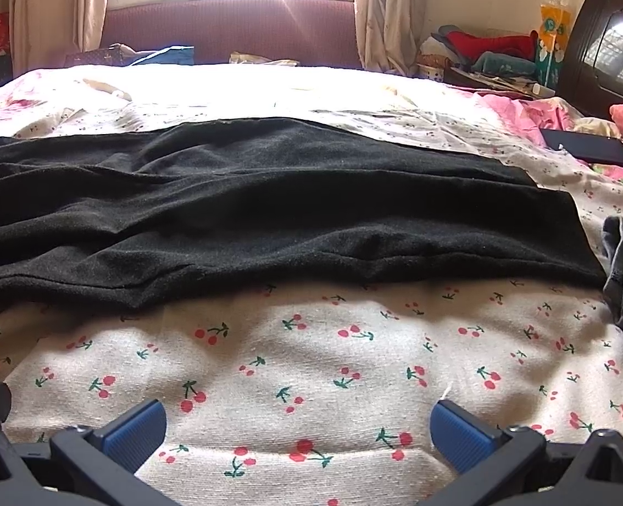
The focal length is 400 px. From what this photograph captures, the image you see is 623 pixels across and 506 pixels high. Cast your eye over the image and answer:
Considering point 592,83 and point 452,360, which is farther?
point 592,83

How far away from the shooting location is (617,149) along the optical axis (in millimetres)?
692

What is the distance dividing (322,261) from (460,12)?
2.274 meters

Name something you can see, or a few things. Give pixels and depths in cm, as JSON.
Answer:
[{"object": "cherry-print bedsheet", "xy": [348, 354], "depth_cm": 19.7}, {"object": "dark tablet", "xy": [589, 148], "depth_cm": 69.2}]

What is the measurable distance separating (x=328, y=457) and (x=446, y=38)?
7.024ft

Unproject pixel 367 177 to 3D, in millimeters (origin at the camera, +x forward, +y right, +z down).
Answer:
(346, 48, -65)

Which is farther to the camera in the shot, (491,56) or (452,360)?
(491,56)

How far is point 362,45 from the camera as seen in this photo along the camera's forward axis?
189.6 centimetres

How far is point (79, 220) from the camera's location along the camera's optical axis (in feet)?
0.903

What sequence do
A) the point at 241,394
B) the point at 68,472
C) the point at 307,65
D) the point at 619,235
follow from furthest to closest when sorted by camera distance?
1. the point at 307,65
2. the point at 619,235
3. the point at 241,394
4. the point at 68,472

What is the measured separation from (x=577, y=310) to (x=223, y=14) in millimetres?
2173

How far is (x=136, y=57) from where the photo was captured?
1.671m

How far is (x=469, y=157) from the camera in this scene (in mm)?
494

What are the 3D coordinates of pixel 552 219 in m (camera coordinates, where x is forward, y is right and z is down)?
(0.340, 0.229, -0.038)

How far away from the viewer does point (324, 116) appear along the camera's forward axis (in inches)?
23.87

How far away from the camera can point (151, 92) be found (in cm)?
70.4

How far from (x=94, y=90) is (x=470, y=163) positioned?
81.4 centimetres

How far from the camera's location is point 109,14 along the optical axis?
1764 mm
